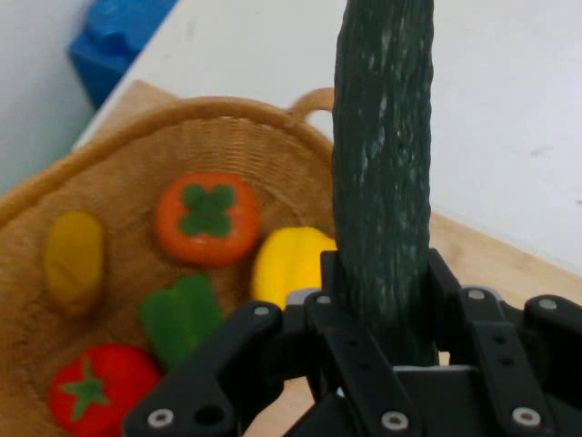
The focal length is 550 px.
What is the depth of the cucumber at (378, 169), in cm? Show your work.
Actual span ≈ 3.0 cm
Edge pixels: (333, 169), (428, 171)
Apparent span = √((428 − 333)² + (171 − 169)²) = 95 px
Distance = focal length × actual span ÷ apparent span = 550 × 3.0 ÷ 95 = 17.4 cm
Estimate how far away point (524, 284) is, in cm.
52.8
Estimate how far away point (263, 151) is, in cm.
54.0
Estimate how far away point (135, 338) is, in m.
0.480
